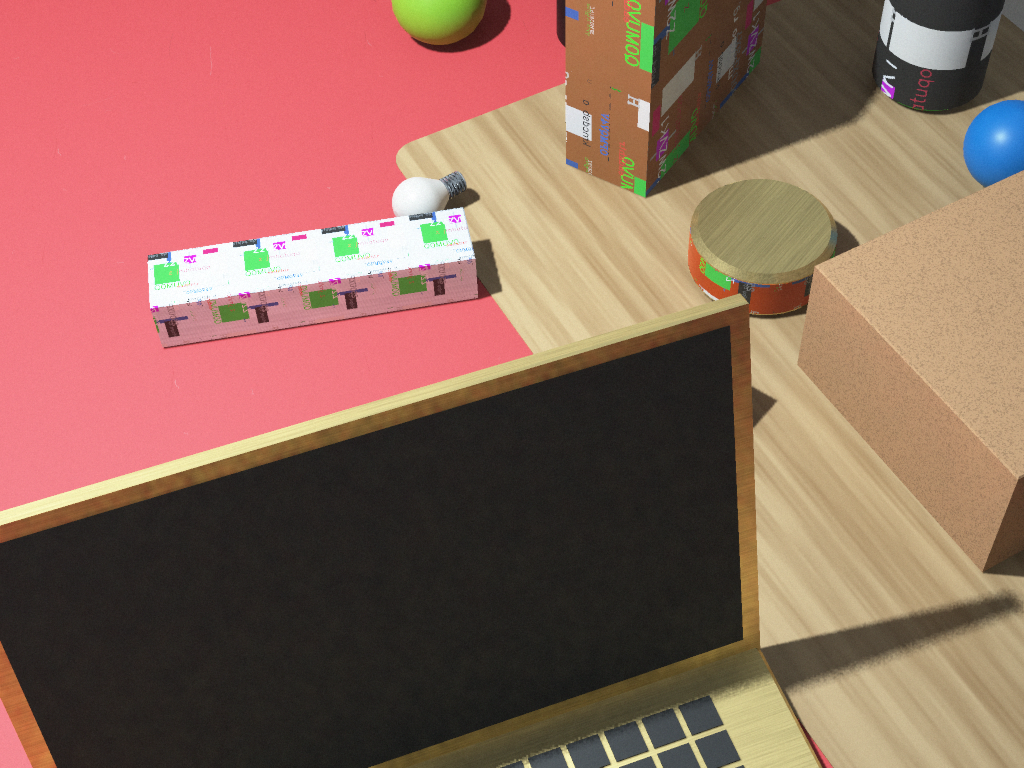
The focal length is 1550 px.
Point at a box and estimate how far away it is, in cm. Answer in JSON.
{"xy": [311, 277], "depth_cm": 88.6}
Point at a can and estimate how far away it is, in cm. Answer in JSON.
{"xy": [760, 244], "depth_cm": 89.3}
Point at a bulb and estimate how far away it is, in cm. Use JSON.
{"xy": [426, 194], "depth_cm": 93.5}
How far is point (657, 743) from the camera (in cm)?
72.5
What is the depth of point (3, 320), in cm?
92.2
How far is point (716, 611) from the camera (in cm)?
73.2
